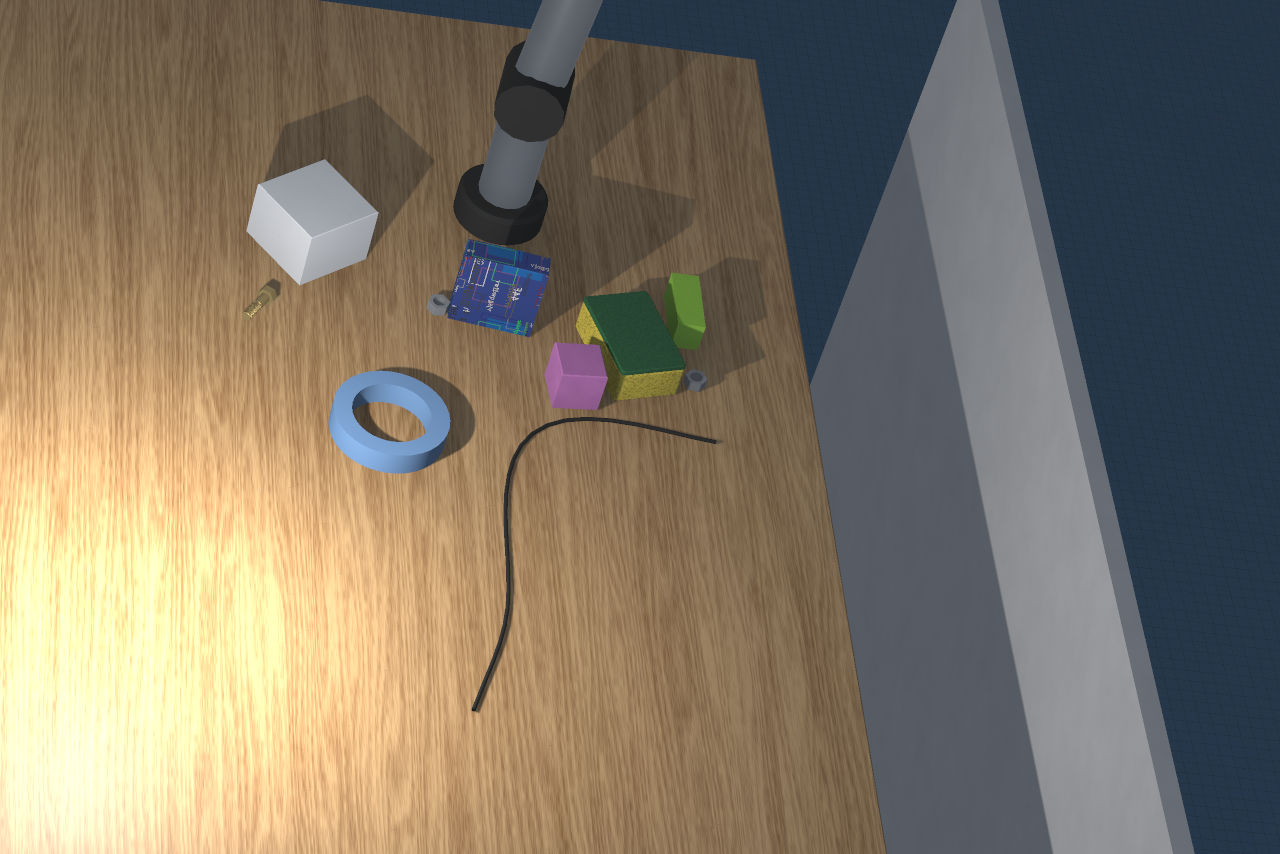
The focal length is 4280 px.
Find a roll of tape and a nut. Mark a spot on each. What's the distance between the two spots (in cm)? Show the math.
Roll of tape: pixel (380, 448), depth ~ 395.4 cm
Nut: pixel (697, 377), depth ~ 416.0 cm
Gap across the image ~ 30.4 cm
Depth gap = 416.0 - 395.4 = 20.6 cm
Total distance = sqrt(gap across the image**2 + depth gap**2) = sqrt(30.4**2 + 20.6**2) = 36.7 cm
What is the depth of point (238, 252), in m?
4.132
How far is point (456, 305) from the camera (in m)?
4.126
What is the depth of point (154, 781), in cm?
363.6
